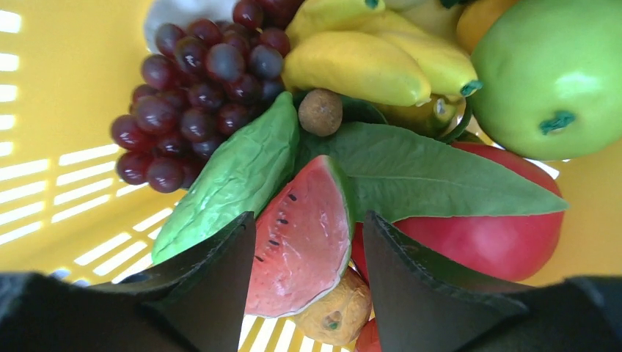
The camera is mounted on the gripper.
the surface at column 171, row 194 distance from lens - 306 mm
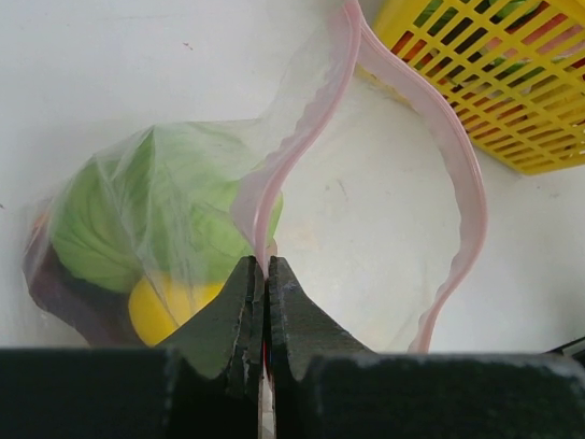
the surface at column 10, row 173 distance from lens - 394 mm
